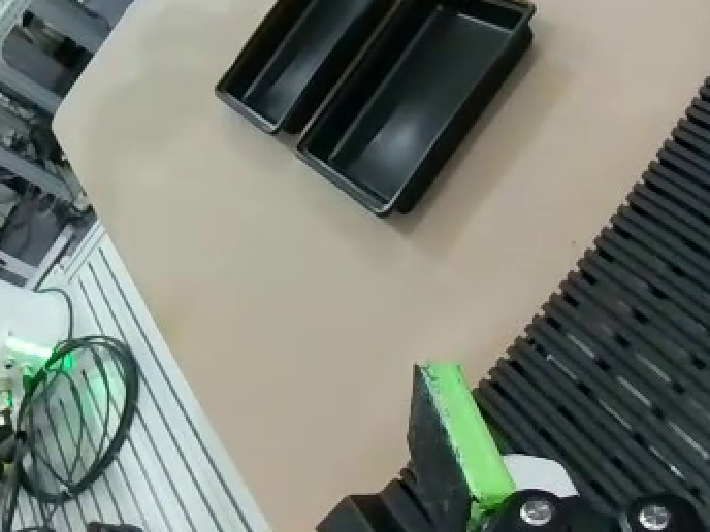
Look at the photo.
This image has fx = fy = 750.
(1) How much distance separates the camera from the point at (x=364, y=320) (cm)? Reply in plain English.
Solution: Depth: 53 centimeters.
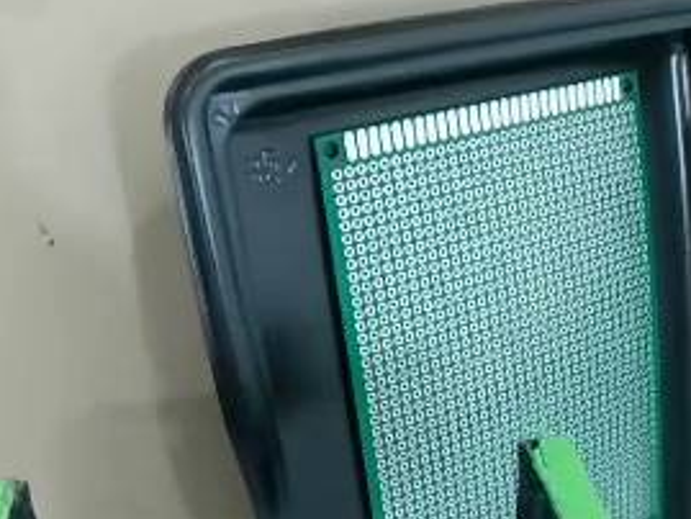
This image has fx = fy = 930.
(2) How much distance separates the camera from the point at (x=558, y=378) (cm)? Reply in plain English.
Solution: Depth: 20 centimeters.
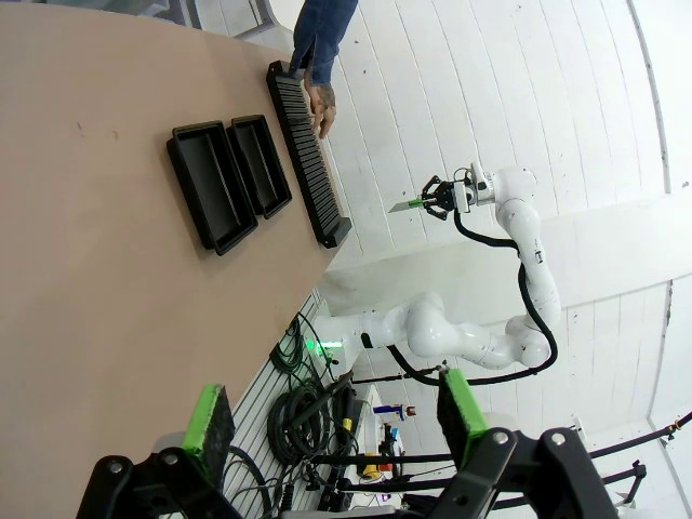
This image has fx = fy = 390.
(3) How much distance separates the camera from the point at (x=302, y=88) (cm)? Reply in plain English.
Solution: Depth: 102 centimeters.
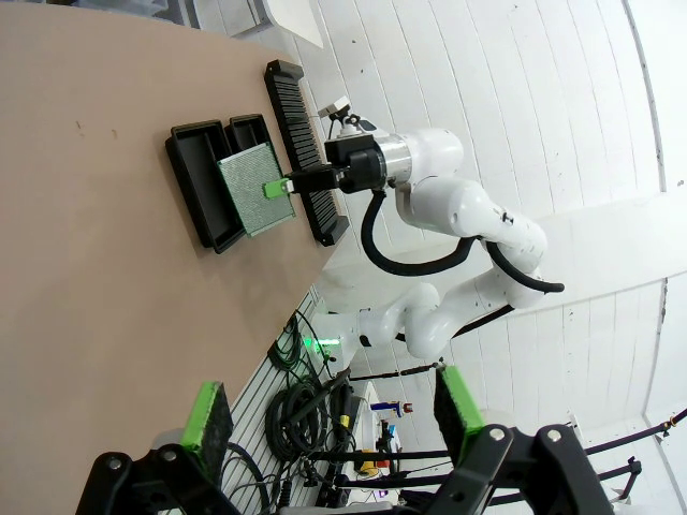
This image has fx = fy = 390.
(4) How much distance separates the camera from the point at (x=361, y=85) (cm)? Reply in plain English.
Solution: Depth: 195 centimeters.
